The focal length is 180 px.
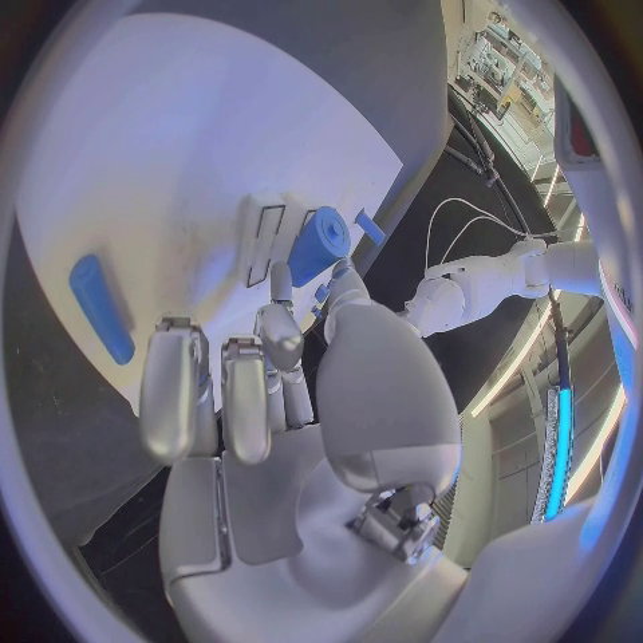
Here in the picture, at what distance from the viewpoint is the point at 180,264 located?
0.082 metres

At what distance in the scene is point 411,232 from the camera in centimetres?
63.2

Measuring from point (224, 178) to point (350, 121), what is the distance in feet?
0.325

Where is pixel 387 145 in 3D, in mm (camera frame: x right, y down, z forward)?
(84, -163, 163)

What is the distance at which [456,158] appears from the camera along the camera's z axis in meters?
0.433

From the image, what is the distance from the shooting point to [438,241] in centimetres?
58.6

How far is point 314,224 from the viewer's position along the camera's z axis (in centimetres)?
11.3

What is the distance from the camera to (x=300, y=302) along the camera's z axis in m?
0.287

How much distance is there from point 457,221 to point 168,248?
798 millimetres

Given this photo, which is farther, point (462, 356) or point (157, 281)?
point (462, 356)

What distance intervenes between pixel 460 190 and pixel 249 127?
751 mm

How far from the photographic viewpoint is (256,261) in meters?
0.119

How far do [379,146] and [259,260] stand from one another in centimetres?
16.2

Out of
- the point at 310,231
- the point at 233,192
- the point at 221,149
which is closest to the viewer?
the point at 221,149

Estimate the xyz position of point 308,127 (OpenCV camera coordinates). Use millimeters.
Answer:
(-4, -93, 85)

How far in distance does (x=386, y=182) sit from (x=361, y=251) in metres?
0.179

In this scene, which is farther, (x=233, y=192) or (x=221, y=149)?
(x=233, y=192)

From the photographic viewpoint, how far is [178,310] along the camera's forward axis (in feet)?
0.323

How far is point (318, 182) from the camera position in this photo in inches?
5.05

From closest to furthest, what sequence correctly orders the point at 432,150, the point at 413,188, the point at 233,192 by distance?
the point at 233,192
the point at 432,150
the point at 413,188

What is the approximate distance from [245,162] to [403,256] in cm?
75.9

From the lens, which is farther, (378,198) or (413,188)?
(413,188)

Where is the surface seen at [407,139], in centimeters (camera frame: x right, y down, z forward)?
(13.4, -20.9, 19.0)
